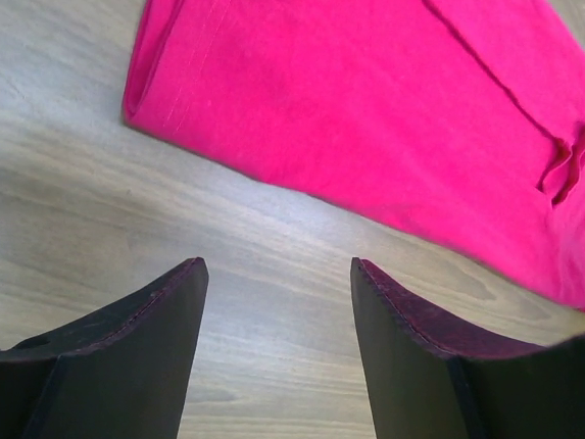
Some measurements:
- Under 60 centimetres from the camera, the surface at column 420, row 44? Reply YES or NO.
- YES
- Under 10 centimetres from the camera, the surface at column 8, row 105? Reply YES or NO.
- NO
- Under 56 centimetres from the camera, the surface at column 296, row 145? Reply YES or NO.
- YES
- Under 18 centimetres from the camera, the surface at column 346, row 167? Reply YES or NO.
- NO
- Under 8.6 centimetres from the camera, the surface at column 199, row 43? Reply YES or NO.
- NO
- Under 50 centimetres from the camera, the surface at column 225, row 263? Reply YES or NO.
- YES
